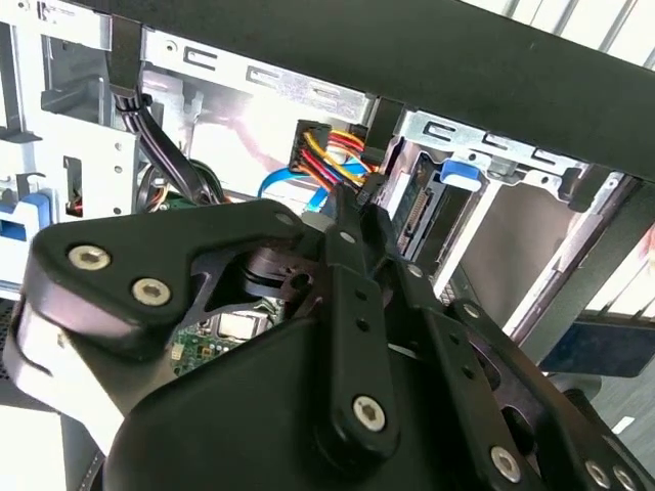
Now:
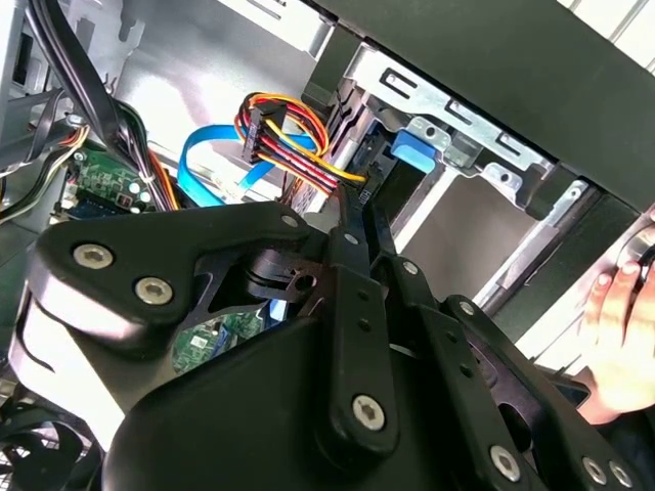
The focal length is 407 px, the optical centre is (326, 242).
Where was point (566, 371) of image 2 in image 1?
[643, 314]
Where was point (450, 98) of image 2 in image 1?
[486, 133]
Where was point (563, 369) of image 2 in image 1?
[639, 312]
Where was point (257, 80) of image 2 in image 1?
[299, 108]
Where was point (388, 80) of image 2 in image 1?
[430, 130]
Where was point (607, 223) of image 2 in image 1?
[647, 204]
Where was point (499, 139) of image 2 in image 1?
[535, 155]
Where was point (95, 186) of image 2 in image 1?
hidden
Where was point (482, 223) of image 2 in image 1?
[532, 206]
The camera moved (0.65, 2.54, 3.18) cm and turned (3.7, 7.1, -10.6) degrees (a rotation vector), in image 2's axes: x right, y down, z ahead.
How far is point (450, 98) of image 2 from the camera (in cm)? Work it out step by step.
In image 1: (486, 133)
Lens distortion: small
Without the rotation = (486, 133) rotated by (-3.7, -7.1, 10.6) degrees = (443, 189)
Disparity in y = 189 − 98 = 91 px
Pixels from centre = 189 − 242 = -53 px
Depth = (focal length × move down − pixels from centre × move ahead) / disparity = (407 × 2.54 − (-53) × 3.18) / 91 = (1033.78 − (-168.54)) / 91 = 1202.32 / 91 = 13.2 cm
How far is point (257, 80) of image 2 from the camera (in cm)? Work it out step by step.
In image 1: (299, 108)
Lens distortion: small
Without the rotation = (299, 108) rotated by (-3.7, -7.1, 10.6) degrees = (272, 128)
Disparity in y = 128 − 80 = 48 px
Pixels from centre = 128 − 242 = -114 px
Depth = (focal length × move down − pixels from centre × move ahead) / disparity = (407 × 2.54 − (-114) × 3.18) / 48 = (1033.78 − (-362.52)) / 48 = 1396.3 / 48 = 29.1 cm
